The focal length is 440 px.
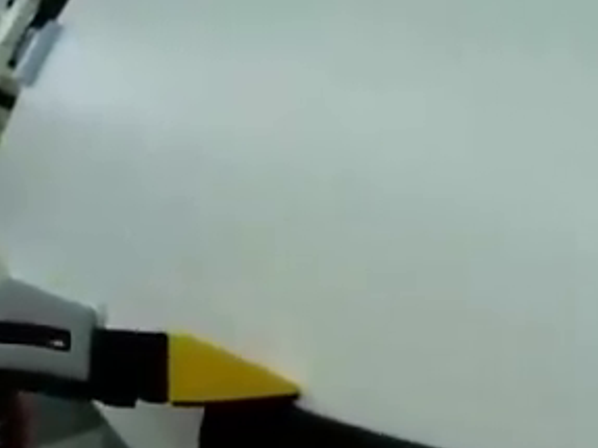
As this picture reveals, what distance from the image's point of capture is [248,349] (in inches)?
6.67

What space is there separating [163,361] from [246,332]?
5.9 centimetres

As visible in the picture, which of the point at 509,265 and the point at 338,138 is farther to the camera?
the point at 338,138

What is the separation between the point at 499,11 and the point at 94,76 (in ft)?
1.20

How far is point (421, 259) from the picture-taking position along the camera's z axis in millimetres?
138

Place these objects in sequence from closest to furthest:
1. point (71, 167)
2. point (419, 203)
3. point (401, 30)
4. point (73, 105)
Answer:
point (419, 203)
point (401, 30)
point (71, 167)
point (73, 105)

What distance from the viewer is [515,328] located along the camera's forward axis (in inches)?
4.48

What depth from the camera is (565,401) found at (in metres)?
0.10

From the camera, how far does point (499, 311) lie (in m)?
0.12

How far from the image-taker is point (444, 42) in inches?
6.17

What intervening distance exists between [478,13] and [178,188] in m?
0.17

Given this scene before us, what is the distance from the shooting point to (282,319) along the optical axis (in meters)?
0.16

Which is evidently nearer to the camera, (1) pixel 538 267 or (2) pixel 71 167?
(1) pixel 538 267

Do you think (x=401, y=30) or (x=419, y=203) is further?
(x=401, y=30)

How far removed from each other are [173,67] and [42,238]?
0.636 ft

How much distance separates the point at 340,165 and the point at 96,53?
36.2 cm

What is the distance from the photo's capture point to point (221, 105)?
228mm

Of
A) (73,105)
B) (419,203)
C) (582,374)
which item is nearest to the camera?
(582,374)

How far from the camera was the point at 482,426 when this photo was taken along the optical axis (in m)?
0.11

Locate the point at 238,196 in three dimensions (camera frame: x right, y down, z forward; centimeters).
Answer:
(-2.7, -1.2, 19.8)

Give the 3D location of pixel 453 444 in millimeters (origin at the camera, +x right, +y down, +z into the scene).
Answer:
(46, 65, 113)

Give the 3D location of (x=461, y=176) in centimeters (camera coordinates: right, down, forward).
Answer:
(5.4, -1.6, 13.8)

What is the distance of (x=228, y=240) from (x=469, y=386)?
120 mm
